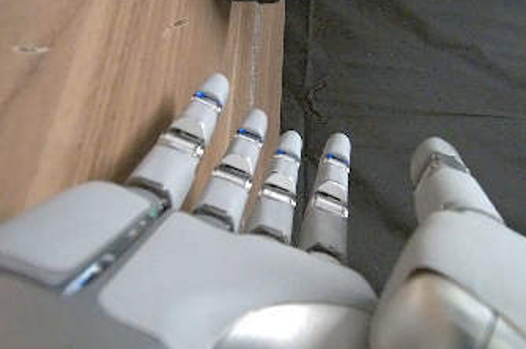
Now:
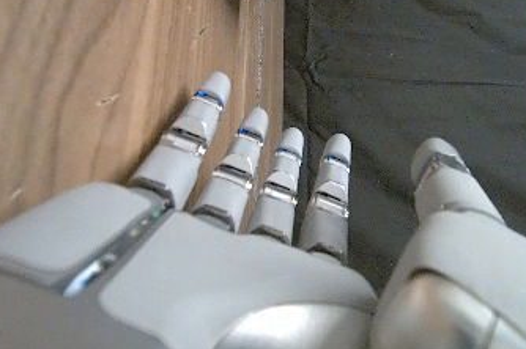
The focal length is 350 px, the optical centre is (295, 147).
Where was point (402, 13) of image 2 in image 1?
[401, 45]
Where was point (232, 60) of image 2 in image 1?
[219, 64]
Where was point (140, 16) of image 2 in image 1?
out of view
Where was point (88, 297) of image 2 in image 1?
on the gripper
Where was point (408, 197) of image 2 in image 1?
[409, 230]
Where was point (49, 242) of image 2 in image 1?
on the gripper
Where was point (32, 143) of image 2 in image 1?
out of view
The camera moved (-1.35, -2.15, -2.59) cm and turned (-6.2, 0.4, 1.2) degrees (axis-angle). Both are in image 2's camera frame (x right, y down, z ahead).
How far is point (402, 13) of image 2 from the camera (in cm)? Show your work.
In image 1: (401, 45)
Lens distortion: small, but non-square pixels can throw off triangulation
Estimated depth ≈ 78.3 cm
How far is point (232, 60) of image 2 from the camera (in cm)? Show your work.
In image 1: (219, 64)
Lens distortion: small, but non-square pixels can throw off triangulation
Estimated depth ≈ 32.2 cm
